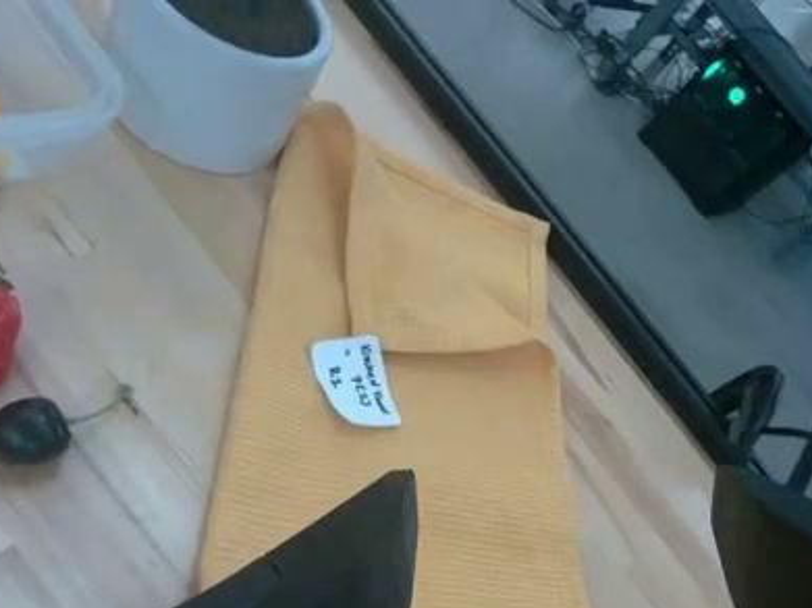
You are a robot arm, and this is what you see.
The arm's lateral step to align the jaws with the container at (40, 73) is 235 mm to the left.
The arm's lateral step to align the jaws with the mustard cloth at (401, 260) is 67 mm to the left.
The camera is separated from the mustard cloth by 373 mm.
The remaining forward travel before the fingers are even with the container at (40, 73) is 258 mm.
